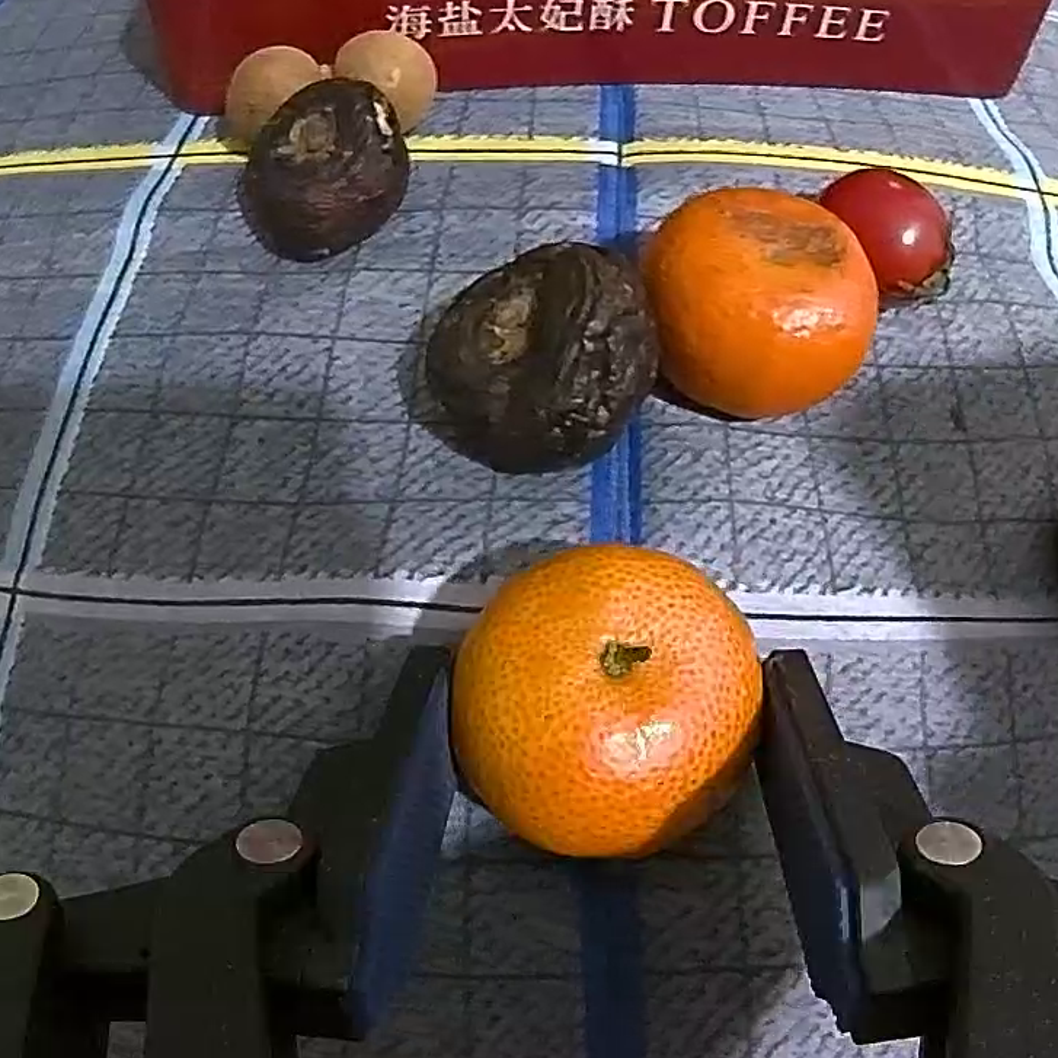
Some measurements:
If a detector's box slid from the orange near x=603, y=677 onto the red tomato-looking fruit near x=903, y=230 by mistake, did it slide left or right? right
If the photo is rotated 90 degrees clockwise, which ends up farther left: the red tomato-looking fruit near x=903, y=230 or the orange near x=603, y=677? the orange
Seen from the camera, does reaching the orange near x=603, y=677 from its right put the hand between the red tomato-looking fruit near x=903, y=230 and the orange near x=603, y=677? yes
